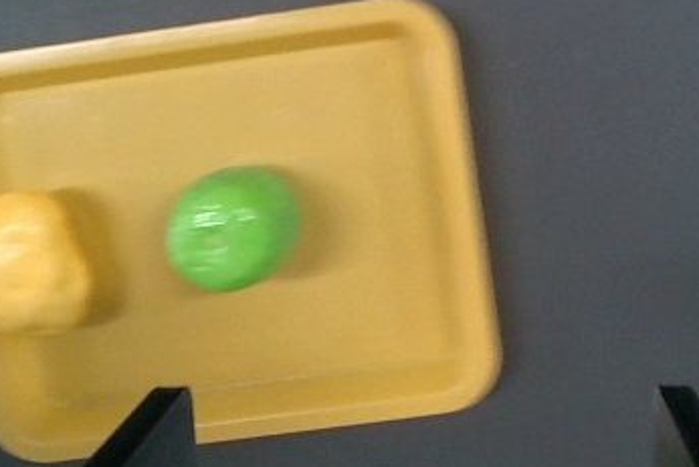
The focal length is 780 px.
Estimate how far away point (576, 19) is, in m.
0.491
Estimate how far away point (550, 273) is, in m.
0.513
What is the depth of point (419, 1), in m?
0.488
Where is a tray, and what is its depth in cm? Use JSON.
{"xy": [370, 328], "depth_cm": 51.3}
